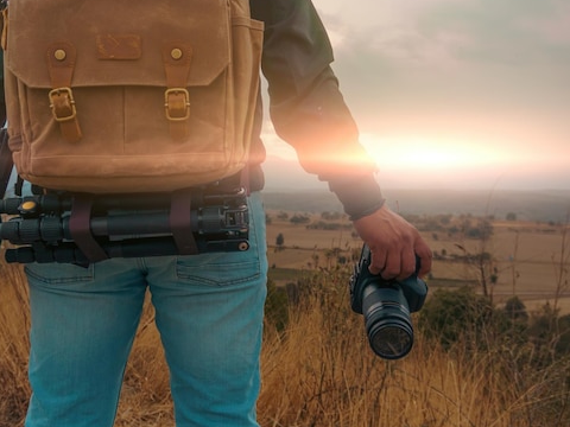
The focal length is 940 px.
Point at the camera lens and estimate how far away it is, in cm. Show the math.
Position in the image: (387, 323)
Edges: (379, 288), (397, 358)
Size in the image = sqrt((397 - 379)^2 + (358 - 288)^2) = 72 px
Physical size ≈ 10.1 cm
Distance = focal length * physical size / size in the image = 940 * 10.1 / 72 = 131.9 cm
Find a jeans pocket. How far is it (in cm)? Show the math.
Position in the image: (219, 271)
Edges: (176, 272), (260, 269)
Size in the image = sqrt((260 - 176)^2 + (272 - 269)^2) = 84 px
Physical size ≈ 11.7 cm
Distance = focal length * physical size / size in the image = 940 * 11.7 / 84 = 130.9 cm
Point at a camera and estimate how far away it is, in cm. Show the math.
Position in the image: (386, 307)
Edges: (366, 244), (403, 356)
Size in the image = sqrt((403 - 366)^2 + (356 - 244)^2) = 118 px
Physical size ≈ 16.7 cm
Distance = focal length * physical size / size in the image = 940 * 16.7 / 118 = 133.0 cm
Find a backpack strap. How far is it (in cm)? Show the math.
Position in the image: (63, 89)
Edges: (58, 43), (69, 141)
Size in the image = sqrt((69 - 58)^2 + (141 - 43)^2) = 99 px
Physical size ≈ 12.7 cm
Distance = focal length * physical size / size in the image = 940 * 12.7 / 99 = 120.6 cm
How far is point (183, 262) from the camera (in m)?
1.292
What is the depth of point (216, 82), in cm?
122.9
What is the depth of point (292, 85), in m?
1.375
